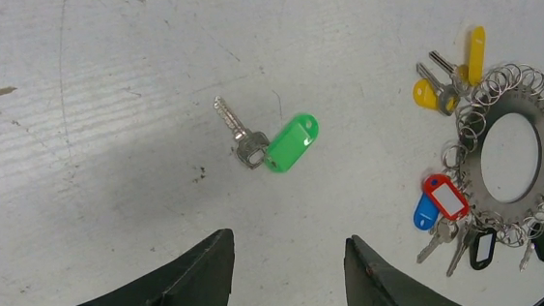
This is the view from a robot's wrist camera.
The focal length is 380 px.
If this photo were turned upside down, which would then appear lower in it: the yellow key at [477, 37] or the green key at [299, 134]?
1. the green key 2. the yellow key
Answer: 2.
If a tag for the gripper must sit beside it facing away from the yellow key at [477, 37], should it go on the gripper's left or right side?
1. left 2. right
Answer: 1.
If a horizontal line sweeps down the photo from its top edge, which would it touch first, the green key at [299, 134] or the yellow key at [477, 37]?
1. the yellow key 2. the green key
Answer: 1.
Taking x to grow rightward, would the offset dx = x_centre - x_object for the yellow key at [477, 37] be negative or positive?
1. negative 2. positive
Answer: 1.
